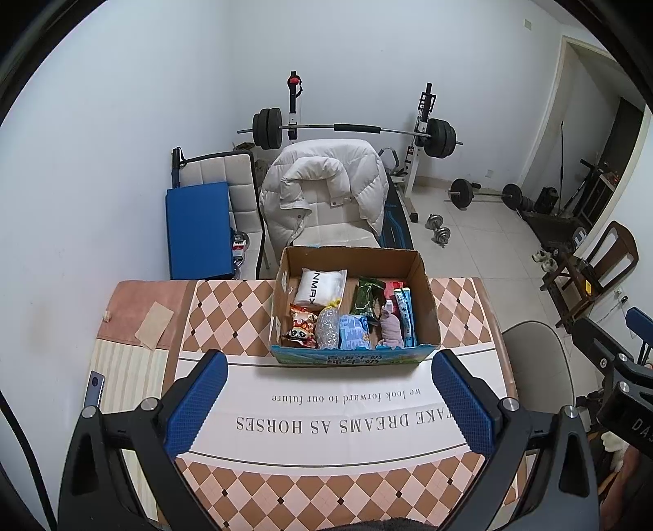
Query: is the spot at (308,465) nearer to camera compared to the open cardboard box at pixel (429,302)
Answer yes or no.
Result: yes
Query: is the spot at (287,303) nearer to camera compared to the white puffer jacket at pixel (362,173)
Answer yes or no.
Result: yes
Query: is the panda snack bag at pixel (302,327) nearer to camera compared to the barbell rack at pixel (358,128)
Answer yes or no.
Result: yes
Query: is the white pouch at pixel (320,286) nearer to camera compared to the spot at (433,190)
Answer yes or no.
Result: yes
Query: Given 0.3 m, is the blue packet at pixel (353,337) nearer the camera than that? Answer yes or no.
Result: no
